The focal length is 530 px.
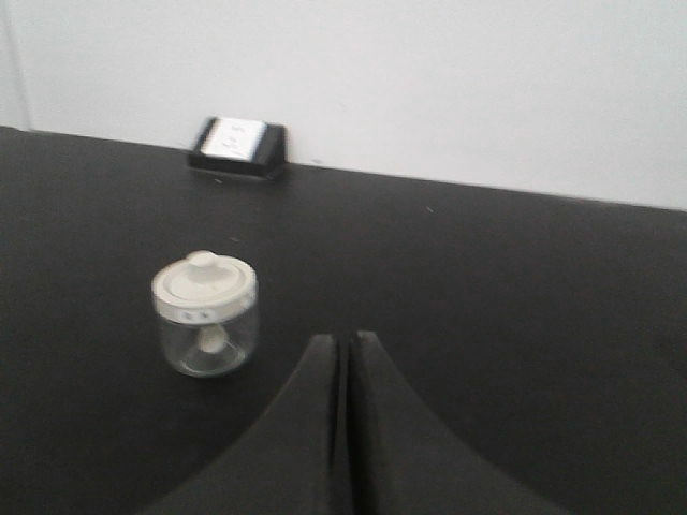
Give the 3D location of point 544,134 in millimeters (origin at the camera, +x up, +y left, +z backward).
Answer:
(166, -309, -810)

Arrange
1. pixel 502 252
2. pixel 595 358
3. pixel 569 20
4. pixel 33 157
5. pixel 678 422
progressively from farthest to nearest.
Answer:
pixel 33 157 → pixel 569 20 → pixel 502 252 → pixel 595 358 → pixel 678 422

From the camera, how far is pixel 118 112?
1.03m

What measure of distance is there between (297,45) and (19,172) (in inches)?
19.89

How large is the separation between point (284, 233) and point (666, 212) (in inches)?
22.11

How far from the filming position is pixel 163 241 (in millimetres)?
676

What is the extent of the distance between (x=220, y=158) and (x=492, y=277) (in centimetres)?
50.5

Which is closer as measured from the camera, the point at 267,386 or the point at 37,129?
the point at 267,386

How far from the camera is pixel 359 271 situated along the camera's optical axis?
2.025 feet

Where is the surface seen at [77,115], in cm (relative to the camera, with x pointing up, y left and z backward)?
(25.6, 52.8, -106.1)

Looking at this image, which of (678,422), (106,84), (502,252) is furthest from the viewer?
(106,84)

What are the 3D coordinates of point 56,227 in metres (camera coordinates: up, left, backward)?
(0.020, 0.379, -0.704)

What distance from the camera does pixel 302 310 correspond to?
0.55 metres

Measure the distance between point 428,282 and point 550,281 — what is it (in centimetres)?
14.1

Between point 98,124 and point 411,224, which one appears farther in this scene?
point 98,124

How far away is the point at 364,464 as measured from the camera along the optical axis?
0.254 ft

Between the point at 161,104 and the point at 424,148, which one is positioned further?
the point at 161,104

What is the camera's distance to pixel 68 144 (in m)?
1.02

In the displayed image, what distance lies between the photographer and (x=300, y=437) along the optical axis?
0.251 ft

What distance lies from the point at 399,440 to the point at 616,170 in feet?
2.77

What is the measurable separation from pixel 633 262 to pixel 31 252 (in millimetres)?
735

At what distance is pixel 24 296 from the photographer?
0.56m

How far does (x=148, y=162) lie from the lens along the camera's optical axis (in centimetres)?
94.1
